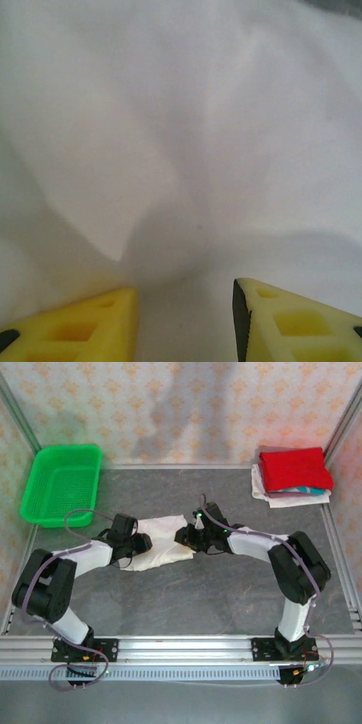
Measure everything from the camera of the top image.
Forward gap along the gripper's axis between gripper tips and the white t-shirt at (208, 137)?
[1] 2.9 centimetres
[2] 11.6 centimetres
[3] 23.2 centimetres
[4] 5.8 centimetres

4

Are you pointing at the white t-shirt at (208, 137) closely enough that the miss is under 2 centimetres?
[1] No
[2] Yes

1

